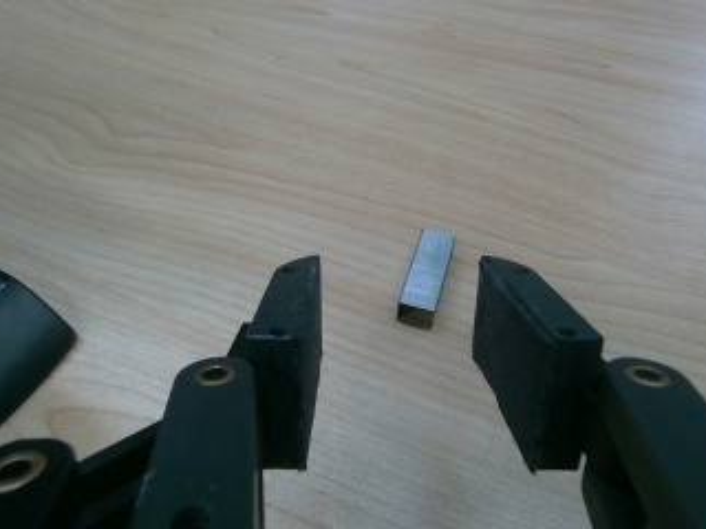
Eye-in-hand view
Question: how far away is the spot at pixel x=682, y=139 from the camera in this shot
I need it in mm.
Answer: 227

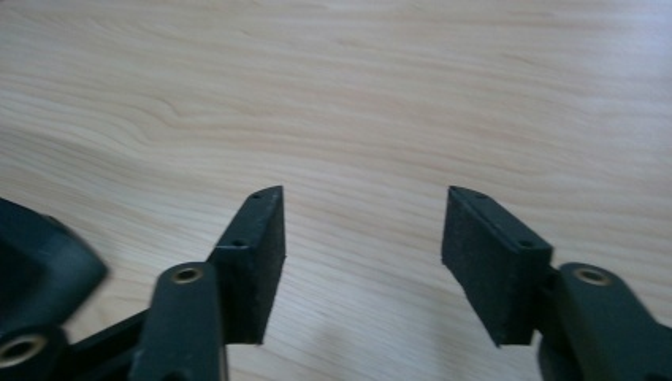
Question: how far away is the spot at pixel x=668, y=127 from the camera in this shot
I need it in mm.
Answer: 165

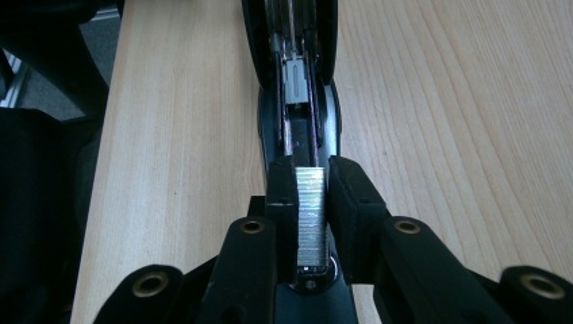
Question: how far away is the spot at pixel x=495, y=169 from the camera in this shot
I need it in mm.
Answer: 176

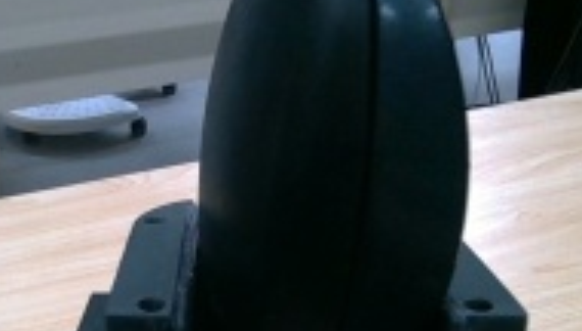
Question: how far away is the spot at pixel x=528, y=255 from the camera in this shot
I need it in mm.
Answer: 462

